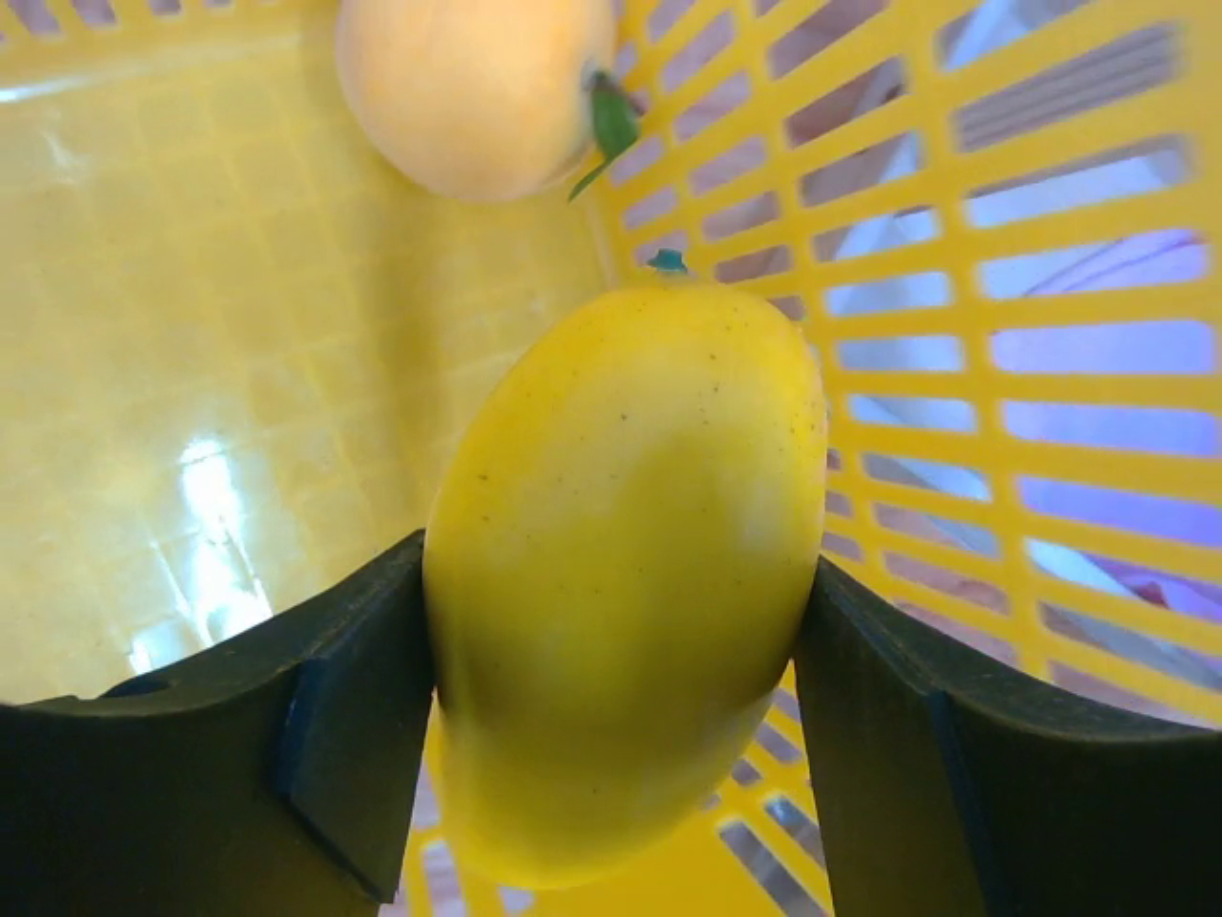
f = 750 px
direct distance the oblong yellow fruit at [625, 526]–the yellow basket at [256, 333] - 20.3 centimeters
the oblong yellow fruit at [625, 526]/the yellow basket farther from lens - the yellow basket
longest side of the oblong yellow fruit at [625, 526] - 9.5 centimeters
